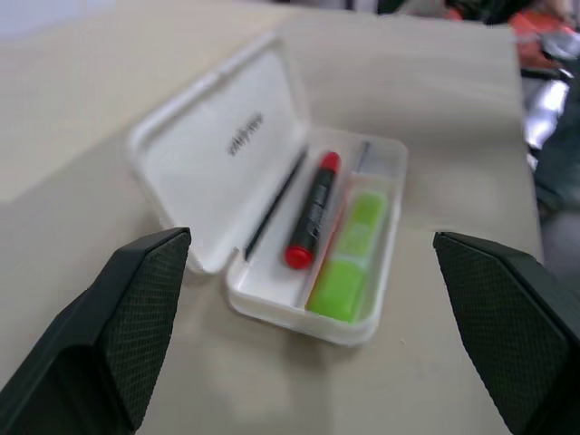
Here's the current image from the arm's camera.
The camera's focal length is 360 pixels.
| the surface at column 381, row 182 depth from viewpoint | 264 millimetres |
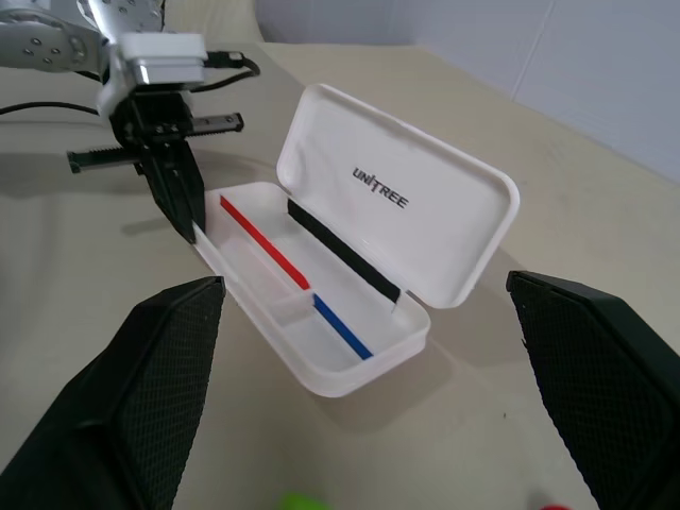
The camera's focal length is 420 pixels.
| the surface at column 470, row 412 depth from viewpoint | 246 millimetres |
